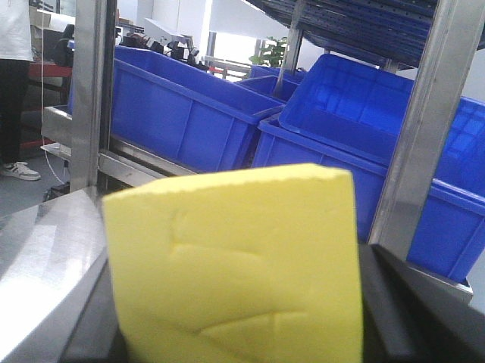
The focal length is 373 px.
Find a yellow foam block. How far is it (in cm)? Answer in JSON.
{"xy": [235, 250], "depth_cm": 7.6}
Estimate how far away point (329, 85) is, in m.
1.042
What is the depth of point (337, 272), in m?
0.076
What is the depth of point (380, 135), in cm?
96.6
